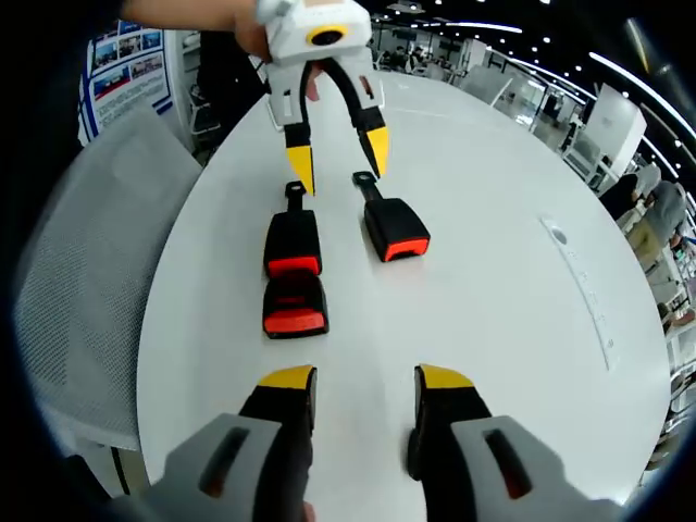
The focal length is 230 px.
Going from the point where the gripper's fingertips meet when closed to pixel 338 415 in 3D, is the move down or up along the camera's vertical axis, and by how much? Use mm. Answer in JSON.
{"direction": "down", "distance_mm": 51}

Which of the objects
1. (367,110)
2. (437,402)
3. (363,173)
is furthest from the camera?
(363,173)

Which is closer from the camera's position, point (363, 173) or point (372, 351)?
point (372, 351)

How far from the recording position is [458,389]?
0.08 meters

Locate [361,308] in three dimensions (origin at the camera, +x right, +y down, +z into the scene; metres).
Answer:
(0.005, 0.037, 0.200)

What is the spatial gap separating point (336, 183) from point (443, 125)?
42.5 cm

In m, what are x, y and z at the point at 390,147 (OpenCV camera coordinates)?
(0.065, -0.218, 0.379)

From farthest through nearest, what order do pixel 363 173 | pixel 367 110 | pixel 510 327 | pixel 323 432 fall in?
pixel 363 173 → pixel 510 327 → pixel 367 110 → pixel 323 432

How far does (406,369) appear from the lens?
0.17 m

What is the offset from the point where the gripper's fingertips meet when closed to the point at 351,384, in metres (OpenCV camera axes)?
(-0.007, 0.030, 0.037)

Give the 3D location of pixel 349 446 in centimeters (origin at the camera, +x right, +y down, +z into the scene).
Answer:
(-0.4, 13.4, 13.4)

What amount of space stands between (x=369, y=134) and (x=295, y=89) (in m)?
0.08

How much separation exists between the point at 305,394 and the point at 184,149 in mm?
425

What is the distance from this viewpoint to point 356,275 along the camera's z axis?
0.717 feet

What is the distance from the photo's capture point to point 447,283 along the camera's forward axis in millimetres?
221

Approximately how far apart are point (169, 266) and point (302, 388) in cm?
23.6

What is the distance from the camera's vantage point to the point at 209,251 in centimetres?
22.2

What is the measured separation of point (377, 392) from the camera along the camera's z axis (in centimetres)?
16.0

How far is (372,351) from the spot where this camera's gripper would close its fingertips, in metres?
0.06

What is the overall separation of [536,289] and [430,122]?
1.641 ft

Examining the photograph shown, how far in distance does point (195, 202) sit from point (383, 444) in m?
0.37

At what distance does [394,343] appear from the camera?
184mm

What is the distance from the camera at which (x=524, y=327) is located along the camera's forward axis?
19.6 cm

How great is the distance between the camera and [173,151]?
0.835 feet

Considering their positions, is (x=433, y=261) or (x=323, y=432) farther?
(x=433, y=261)

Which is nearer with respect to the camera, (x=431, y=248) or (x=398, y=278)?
(x=398, y=278)

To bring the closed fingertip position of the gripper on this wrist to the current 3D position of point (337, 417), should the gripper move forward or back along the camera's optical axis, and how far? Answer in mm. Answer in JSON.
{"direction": "forward", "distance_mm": 21}
